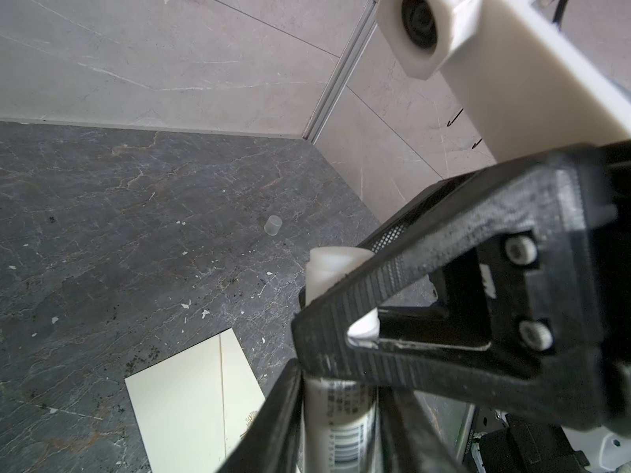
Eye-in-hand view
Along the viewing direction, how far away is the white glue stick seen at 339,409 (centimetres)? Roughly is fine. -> 8 cm
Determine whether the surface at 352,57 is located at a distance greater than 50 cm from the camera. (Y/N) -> Y
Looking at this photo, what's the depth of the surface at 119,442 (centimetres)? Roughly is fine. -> 25 cm
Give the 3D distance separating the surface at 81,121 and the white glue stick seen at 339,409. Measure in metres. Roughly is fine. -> 0.59 m
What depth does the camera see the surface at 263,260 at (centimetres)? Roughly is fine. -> 45 cm
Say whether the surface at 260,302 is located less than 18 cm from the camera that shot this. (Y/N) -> N
